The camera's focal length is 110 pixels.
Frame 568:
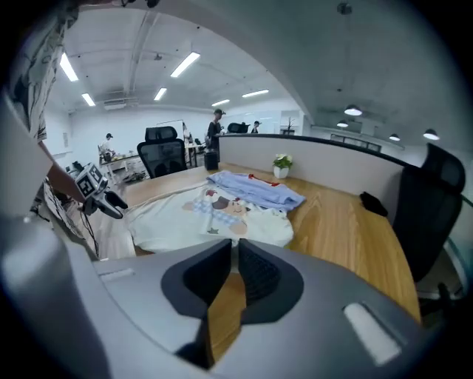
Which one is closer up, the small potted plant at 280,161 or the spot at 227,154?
The small potted plant at 280,161.
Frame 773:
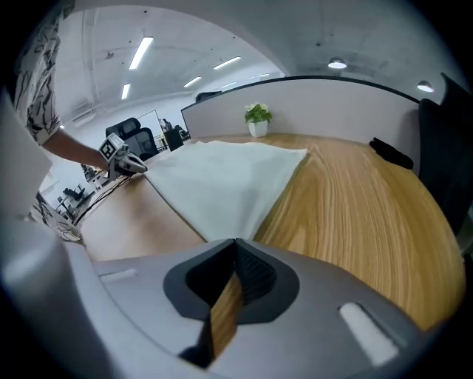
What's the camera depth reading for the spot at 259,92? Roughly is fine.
42cm.
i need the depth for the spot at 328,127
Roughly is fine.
35cm.
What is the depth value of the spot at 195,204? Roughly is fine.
15cm.
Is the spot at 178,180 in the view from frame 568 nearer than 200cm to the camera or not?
Yes.
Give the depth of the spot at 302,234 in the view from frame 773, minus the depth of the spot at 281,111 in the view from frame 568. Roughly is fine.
-408cm.
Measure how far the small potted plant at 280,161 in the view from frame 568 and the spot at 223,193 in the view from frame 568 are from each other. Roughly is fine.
38cm.
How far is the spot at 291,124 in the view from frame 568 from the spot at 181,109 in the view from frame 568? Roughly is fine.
534cm.
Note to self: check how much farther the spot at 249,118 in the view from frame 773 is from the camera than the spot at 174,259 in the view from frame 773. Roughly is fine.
36cm.
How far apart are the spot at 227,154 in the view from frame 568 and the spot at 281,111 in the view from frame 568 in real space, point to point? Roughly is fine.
476cm.
